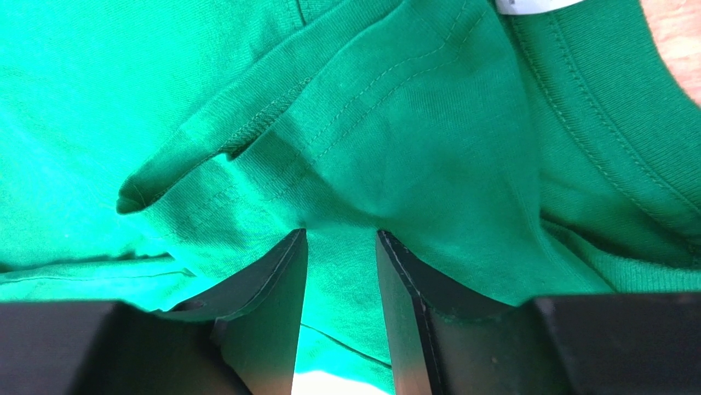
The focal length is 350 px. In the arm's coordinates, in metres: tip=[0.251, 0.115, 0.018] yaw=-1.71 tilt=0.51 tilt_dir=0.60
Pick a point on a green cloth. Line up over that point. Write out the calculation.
Green cloth: pixel (444, 122)
Going straight down, the gripper lands at: (345, 235)
Gap right in the picture ≈ 0.035 m
Gap up in the picture ≈ 0.052 m
Picture right, in the arm's axes = (cos(yaw), sin(yaw)) = (cos(-1.71), sin(-1.71)) = (-0.139, -0.990)
Picture up, in the arm's axes = (-sin(yaw), cos(yaw)) = (0.990, -0.139)
Move = gap right · picture right + gap up · picture up = 0.035 · (-0.139, -0.990) + 0.052 · (0.990, -0.139) = (0.047, -0.042) m
Goal = tip + move = (0.251, 0.115) + (0.047, -0.042) = (0.298, 0.073) m
Length of the move = √(0.047² + (-0.042)²) = 0.063 m
Lined up already (within 0.02 m)? 0.063 ≥ 0.02, so no
